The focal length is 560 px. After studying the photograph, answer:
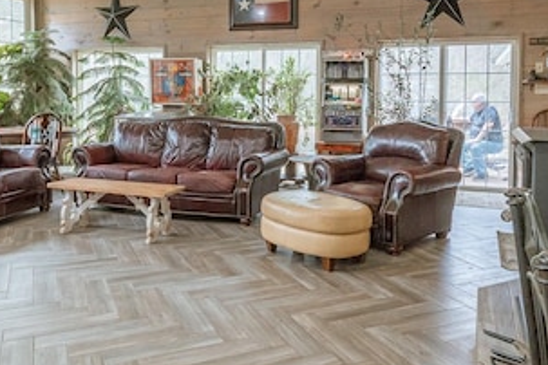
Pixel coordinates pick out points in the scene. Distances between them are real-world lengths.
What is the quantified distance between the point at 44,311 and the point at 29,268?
2.77ft

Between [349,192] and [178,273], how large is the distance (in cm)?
155

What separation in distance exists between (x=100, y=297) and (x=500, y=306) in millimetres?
2170

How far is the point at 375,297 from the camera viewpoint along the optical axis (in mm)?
3377

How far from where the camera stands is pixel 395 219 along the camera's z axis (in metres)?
4.20

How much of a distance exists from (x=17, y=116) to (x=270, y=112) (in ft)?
11.9

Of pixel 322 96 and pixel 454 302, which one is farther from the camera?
pixel 322 96

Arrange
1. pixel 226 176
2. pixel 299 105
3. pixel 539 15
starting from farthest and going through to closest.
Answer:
pixel 299 105 > pixel 539 15 > pixel 226 176

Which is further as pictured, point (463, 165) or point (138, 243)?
point (463, 165)

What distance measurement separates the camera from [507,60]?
21.9 feet

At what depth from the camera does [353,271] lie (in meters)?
3.84

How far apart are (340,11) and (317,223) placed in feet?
14.1

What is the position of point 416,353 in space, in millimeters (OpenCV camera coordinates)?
(658, 781, 2660)

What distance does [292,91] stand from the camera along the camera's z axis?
758cm

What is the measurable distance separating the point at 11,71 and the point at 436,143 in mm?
6028

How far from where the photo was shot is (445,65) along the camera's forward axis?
6.90m

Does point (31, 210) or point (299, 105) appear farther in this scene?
point (299, 105)

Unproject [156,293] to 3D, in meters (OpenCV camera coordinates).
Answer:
(-0.71, 0.66, 3.38)

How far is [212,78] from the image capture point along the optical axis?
309 inches

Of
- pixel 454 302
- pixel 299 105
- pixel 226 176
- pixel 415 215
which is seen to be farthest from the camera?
pixel 299 105

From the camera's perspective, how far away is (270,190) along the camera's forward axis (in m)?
5.54

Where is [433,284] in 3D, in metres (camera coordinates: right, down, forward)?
(1.01, 0.64, 3.61)

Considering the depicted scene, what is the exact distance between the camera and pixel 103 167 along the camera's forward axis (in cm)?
565
